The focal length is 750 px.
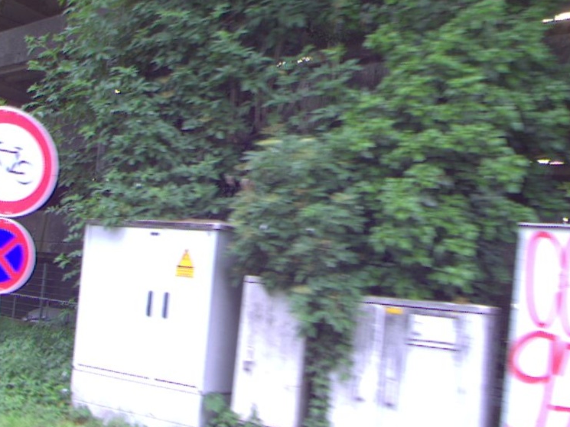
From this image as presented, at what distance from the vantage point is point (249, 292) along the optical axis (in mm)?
5897

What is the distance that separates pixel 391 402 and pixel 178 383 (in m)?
1.90

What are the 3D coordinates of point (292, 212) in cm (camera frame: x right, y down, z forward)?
(6, 0, 590)

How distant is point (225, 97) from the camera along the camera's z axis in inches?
281

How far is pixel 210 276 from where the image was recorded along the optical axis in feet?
20.0

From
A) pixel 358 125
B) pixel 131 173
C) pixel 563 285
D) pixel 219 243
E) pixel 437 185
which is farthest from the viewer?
pixel 131 173

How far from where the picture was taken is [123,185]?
274 inches

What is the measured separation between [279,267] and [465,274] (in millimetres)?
1337

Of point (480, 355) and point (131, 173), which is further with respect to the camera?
point (131, 173)

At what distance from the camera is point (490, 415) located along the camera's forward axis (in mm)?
4973

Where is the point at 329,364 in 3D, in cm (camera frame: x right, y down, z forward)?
(32, 106, 539)

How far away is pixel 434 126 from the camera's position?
5335 mm

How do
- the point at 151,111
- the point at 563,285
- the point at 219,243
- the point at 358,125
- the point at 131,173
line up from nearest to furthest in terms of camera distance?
the point at 563,285, the point at 358,125, the point at 219,243, the point at 151,111, the point at 131,173

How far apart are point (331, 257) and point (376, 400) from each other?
3.32 feet

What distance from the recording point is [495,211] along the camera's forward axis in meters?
5.31

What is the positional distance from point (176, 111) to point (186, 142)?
340mm

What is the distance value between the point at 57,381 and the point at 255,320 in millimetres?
2830

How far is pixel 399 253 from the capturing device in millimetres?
5143

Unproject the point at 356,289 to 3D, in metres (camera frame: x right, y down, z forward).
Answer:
(0.50, 0.51, 5.29)

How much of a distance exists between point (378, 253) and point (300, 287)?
772 millimetres

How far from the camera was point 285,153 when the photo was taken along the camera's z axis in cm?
563

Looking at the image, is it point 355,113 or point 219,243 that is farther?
point 355,113
